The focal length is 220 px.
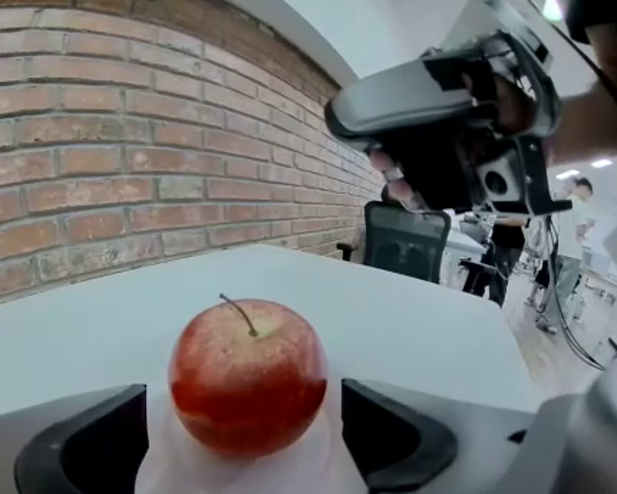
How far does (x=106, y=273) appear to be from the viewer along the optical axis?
0.910ft

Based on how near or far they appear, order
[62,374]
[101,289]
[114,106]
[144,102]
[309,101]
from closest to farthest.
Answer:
[62,374]
[101,289]
[114,106]
[144,102]
[309,101]

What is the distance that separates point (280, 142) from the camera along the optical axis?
0.662 metres

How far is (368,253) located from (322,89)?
871mm

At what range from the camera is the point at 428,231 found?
1251 millimetres

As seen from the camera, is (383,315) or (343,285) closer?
(383,315)

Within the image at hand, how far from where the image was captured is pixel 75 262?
0.746 feet

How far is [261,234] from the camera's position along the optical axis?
64.0 cm

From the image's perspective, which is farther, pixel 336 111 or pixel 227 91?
pixel 227 91

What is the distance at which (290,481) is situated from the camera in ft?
0.231

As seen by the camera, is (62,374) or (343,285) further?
(343,285)

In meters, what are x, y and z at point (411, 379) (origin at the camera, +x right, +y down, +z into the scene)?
(0.090, 0.104, 0.158)

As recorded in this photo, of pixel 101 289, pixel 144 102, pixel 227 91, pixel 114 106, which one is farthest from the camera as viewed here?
pixel 227 91

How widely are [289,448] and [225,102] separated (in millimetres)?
625

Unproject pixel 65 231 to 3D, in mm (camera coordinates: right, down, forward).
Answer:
(-373, -45, 212)

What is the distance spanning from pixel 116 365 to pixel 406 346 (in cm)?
27.0

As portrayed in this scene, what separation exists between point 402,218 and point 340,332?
1248 mm

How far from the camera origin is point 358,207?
1.376m

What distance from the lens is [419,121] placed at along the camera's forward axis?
11.0 centimetres

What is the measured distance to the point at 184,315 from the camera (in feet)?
0.682

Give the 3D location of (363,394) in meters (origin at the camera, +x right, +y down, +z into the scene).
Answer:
(0.028, 0.063, 0.084)

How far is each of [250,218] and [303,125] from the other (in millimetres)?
421

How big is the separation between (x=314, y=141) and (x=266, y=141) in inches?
11.38
